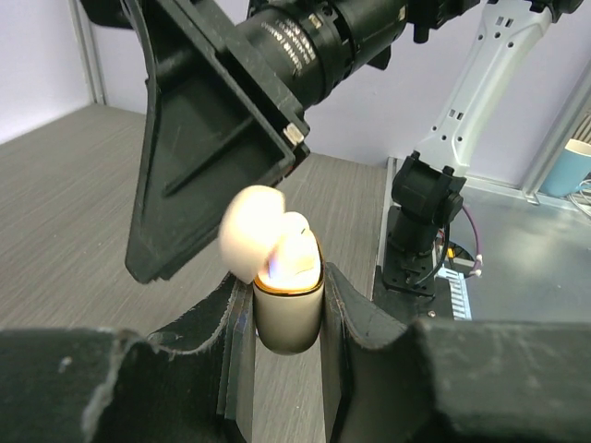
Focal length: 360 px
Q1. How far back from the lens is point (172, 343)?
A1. About 6.5cm.

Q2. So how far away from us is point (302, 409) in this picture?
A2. About 34.4cm.

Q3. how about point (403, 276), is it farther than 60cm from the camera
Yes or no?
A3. No.

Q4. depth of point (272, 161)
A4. About 15.1cm.

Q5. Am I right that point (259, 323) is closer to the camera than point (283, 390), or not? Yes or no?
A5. Yes.

